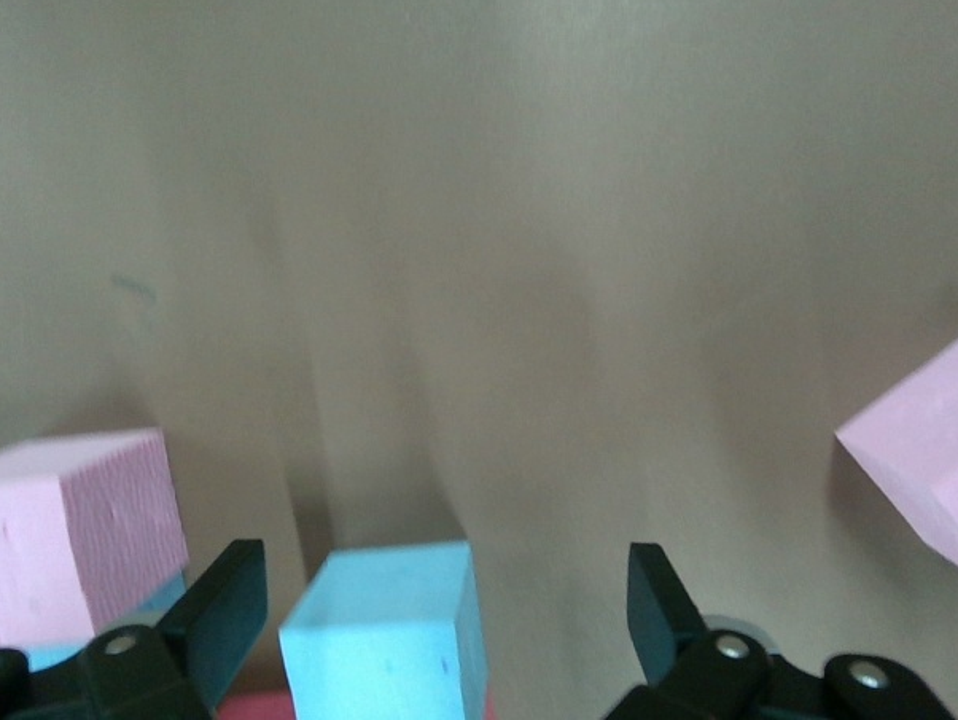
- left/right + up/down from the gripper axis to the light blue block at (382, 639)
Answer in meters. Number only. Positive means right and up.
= [-0.023, -0.036]
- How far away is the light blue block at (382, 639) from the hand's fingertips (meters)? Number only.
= 0.053
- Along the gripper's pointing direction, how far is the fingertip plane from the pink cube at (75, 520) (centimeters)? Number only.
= 4.6
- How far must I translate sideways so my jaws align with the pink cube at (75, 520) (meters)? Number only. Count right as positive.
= -0.131
